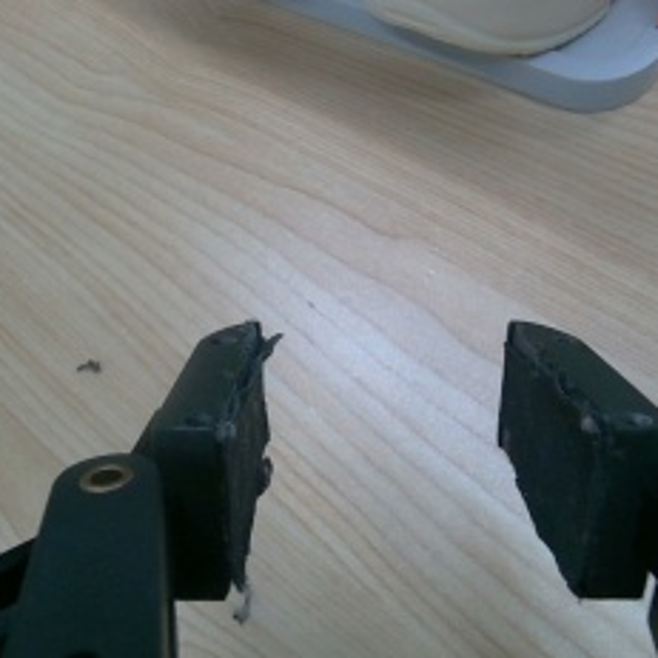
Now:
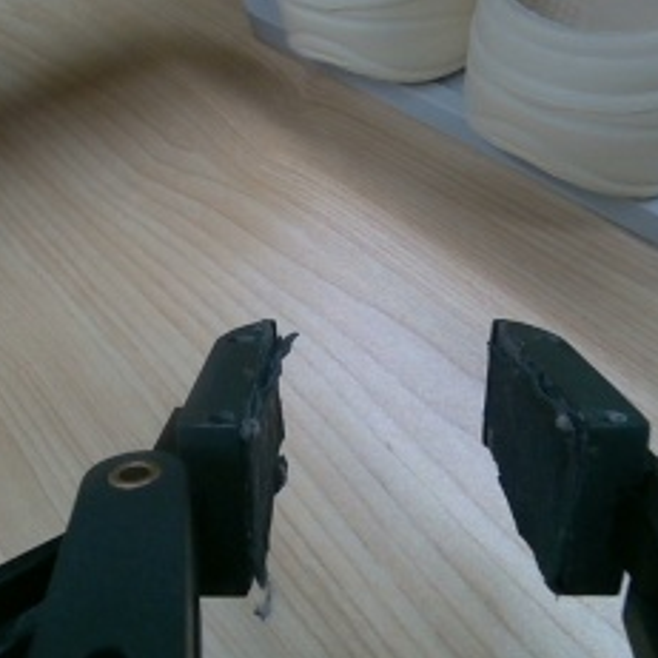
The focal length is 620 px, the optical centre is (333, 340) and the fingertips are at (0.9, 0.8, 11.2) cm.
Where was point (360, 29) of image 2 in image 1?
out of view
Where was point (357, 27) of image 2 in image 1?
out of view
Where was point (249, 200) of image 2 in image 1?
[170, 112]
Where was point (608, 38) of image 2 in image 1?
out of view
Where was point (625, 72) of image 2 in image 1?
out of view
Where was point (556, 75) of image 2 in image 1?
out of view
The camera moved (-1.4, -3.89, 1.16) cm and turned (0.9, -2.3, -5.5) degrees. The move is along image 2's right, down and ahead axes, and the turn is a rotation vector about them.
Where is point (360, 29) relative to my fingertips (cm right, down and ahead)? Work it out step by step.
Same point in image 1: out of view, so can't triangulate
Estimated depth ≈ 20.7 cm
Right of the camera = (x − centre x) × depth ÷ focal length = (360 − 333) × 20.7 ÷ 620 = 0.9 cm
Down from the camera = (y − centre y) × depth ÷ focal length = (29 − 340) × 20.7 ÷ 620 = -10.4 cm
From the fingertips = (right, down, depth) − fingertips = (0.9, -10.4, 20.7) − (0.9, 0.8, 11.2) = (0.0, -11.2, 9.5) cm
Between the fingers? no
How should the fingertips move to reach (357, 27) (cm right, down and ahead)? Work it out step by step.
Same point in image 1: out of view, so can't triangulate
Estimated depth ≈ 20.6 cm
Right of the camera = (x − centre x) × depth ÷ focal length = (357 − 333) × 20.6 ÷ 620 = 0.8 cm
Down from the camera = (y − centre y) × depth ÷ focal length = (27 − 340) × 20.6 ÷ 620 = -10.4 cm
From the fingertips = (right, down, depth) − fingertips = (0.8, -10.4, 20.6) − (0.9, 0.8, 11.2) = (-0.1, -11.2, 9.4) cm
Between the fingers? no
